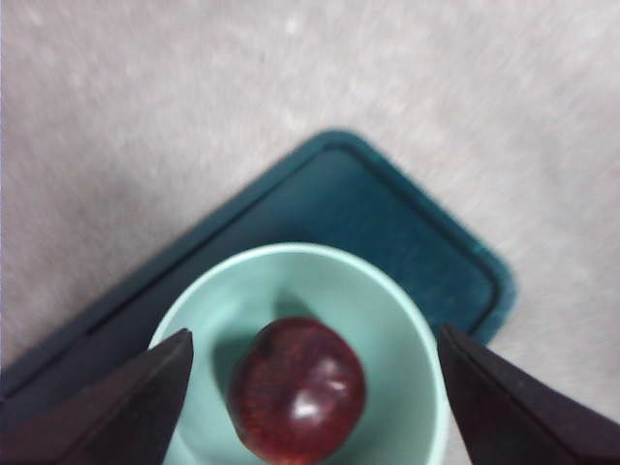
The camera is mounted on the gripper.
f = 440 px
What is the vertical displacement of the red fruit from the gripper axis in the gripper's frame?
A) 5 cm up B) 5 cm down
B) 5 cm down
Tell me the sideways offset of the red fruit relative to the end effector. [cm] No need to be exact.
1 cm left
